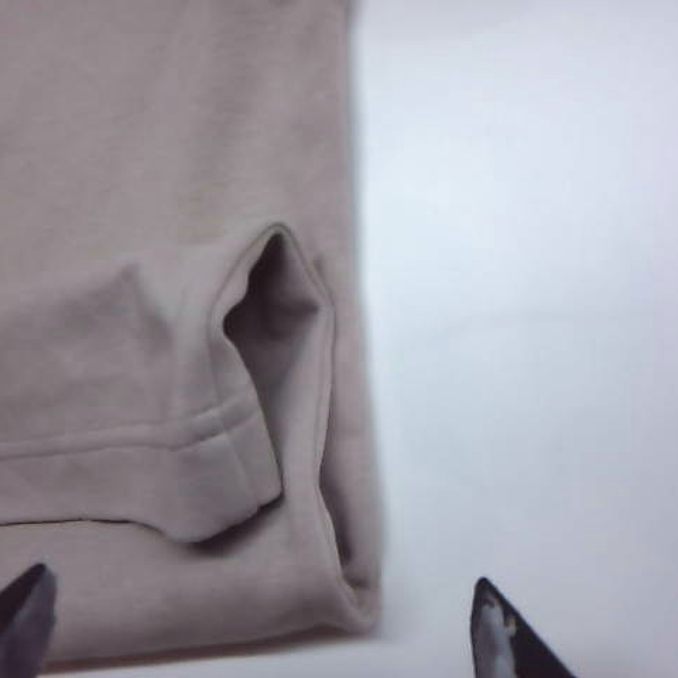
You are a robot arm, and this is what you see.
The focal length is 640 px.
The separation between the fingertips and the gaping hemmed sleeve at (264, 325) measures 81 mm.
